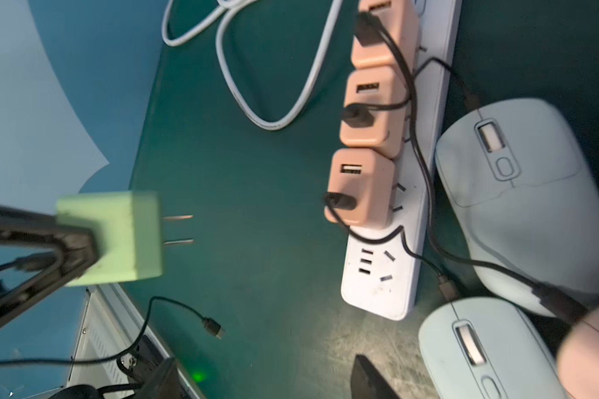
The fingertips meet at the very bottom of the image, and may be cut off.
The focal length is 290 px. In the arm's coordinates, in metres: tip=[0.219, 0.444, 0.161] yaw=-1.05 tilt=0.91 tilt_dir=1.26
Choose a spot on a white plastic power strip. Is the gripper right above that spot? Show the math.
White plastic power strip: pixel (380, 273)
Going straight down, the gripper lands at: (395, 322)
Offset right in the picture ~ 0.000 m
Offset up in the picture ~ 0.034 m
Picture right, in the arm's axes = (cos(yaw), sin(yaw)) = (cos(-1.05), sin(-1.05)) = (0.498, -0.867)
Picture up, in the arm's axes = (-sin(yaw), cos(yaw)) = (0.867, 0.498)
Move = offset right * picture right + offset up * picture up = 0.000 * (0.498, -0.867) + 0.034 * (0.867, 0.498) = (0.029, 0.017) m
Goal = tip + move = (0.219, 0.444) + (0.029, 0.017) = (0.248, 0.461) m
Distance to move = sqrt(0.029**2 + 0.017**2) = 0.034 m
Lined up (within 0.02 m)? 0.034 >= 0.02, so no
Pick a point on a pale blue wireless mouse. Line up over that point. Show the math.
Pale blue wireless mouse: pixel (513, 170)
Going straight down, the gripper lands at: (395, 322)
Offset right in the picture ~ 0.072 m
Offset up in the picture ~ 0.083 m
Picture right, in the arm's axes = (cos(yaw), sin(yaw)) = (cos(-1.05), sin(-1.05)) = (0.498, -0.867)
Picture up, in the arm's axes = (-sin(yaw), cos(yaw)) = (0.867, 0.498)
Move = offset right * picture right + offset up * picture up = 0.072 * (0.498, -0.867) + 0.083 * (0.867, 0.498) = (0.108, -0.021) m
Goal = tip + move = (0.219, 0.444) + (0.108, -0.021) = (0.327, 0.423) m
Distance to move = sqrt(0.108**2 + (-0.021)**2) = 0.110 m
Lined up already (within 0.02 m)? 0.110 >= 0.02, so no
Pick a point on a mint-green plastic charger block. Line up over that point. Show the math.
Mint-green plastic charger block: pixel (121, 215)
Going straight down, the gripper lands at: (395, 322)
Offset right in the picture ~ -0.061 m
Offset up in the picture ~ 0.056 m
Picture right, in the arm's axes = (cos(yaw), sin(yaw)) = (cos(-1.05), sin(-1.05)) = (0.498, -0.867)
Picture up, in the arm's axes = (-sin(yaw), cos(yaw)) = (0.867, 0.498)
Move = offset right * picture right + offset up * picture up = -0.061 * (0.498, -0.867) + 0.056 * (0.867, 0.498) = (0.018, 0.081) m
Goal = tip + move = (0.219, 0.444) + (0.018, 0.081) = (0.237, 0.525) m
Distance to move = sqrt(0.018**2 + 0.081**2) = 0.083 m
Lined up already (within 0.02 m)? 0.083 >= 0.02, so no
